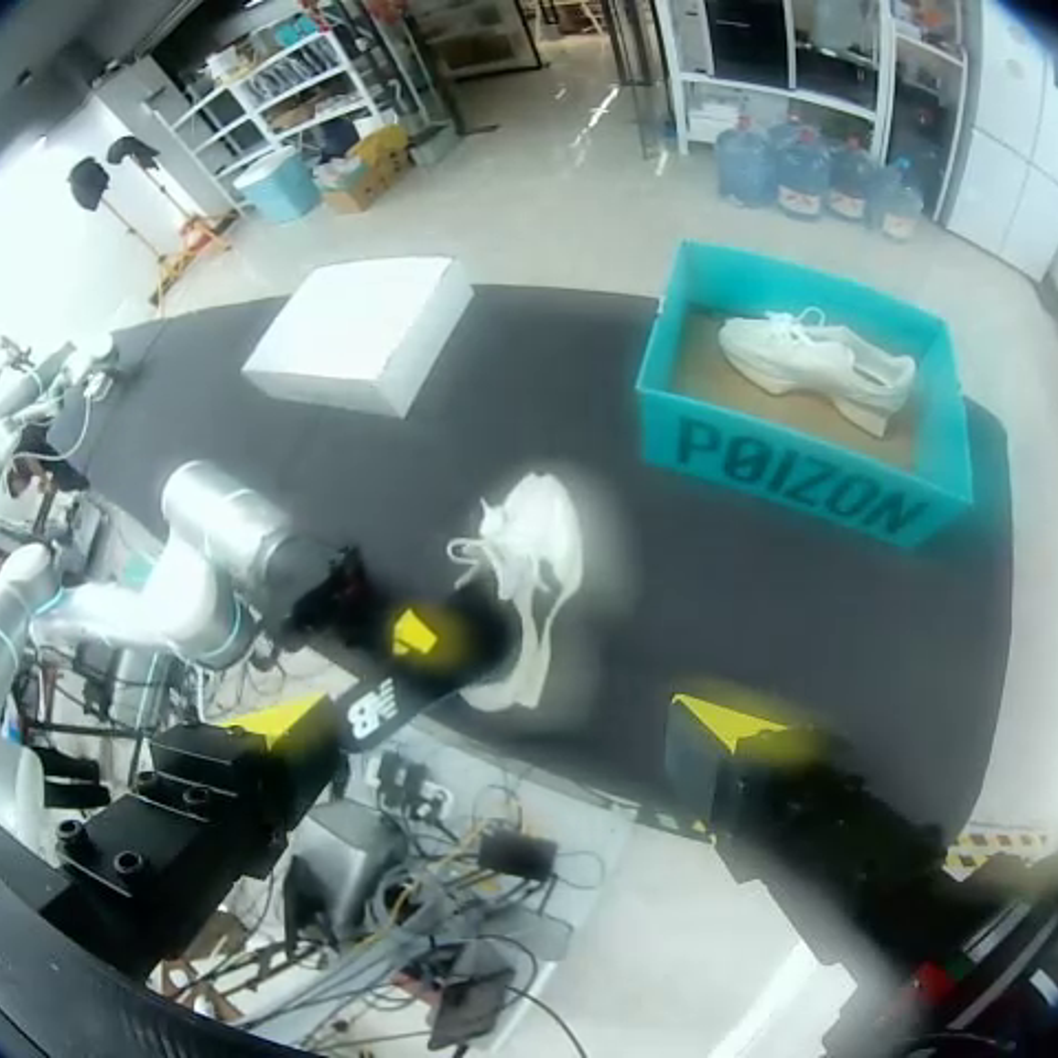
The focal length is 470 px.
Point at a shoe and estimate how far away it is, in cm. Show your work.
Position in the image: (525, 545)
Edge pixels: (509, 492), (530, 707)
Span in pixels = sqrt((530 - 509)^2 + (707 - 492)^2) = 216 px
Physical span: about 25.6 cm
Distance from the camera = focal length * physical span / span in pixels = 470 * 25.6 / 216 = 55.7 cm
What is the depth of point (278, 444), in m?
0.802
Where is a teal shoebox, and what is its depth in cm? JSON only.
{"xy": [898, 486], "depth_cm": 35.5}
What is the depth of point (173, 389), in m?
1.062
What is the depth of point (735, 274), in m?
0.519
